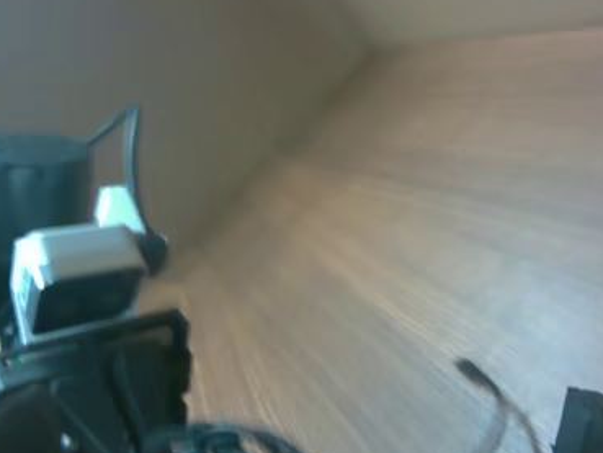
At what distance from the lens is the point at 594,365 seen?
12.43 inches

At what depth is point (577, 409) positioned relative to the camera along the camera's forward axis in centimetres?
9.1

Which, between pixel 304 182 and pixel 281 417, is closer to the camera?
pixel 281 417

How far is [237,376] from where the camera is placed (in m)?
0.57

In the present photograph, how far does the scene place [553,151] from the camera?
1.520 ft

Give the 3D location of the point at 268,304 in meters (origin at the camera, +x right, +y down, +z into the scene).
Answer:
(-0.038, 0.092, 0.625)

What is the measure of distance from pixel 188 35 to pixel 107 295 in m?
0.75

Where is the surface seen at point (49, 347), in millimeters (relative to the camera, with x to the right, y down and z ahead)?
(-107, 52, 229)

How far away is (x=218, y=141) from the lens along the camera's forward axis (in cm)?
94.2

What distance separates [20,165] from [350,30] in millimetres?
814

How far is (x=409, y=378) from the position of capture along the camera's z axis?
0.41 meters

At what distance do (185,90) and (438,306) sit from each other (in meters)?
0.64

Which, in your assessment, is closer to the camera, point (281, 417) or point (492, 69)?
point (281, 417)

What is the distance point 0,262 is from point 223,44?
71.4cm

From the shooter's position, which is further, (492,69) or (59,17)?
(59,17)

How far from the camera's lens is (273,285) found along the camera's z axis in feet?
2.13

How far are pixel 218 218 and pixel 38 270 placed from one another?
0.74m

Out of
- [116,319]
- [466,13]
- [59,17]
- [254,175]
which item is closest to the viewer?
[116,319]

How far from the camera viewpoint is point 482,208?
478 millimetres

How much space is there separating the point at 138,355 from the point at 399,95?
2.022 ft

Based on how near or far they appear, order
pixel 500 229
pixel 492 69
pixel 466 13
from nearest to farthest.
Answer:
pixel 500 229
pixel 492 69
pixel 466 13

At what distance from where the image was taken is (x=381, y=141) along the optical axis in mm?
700

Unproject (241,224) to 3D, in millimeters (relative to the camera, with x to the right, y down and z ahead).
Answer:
(-95, -3, 846)
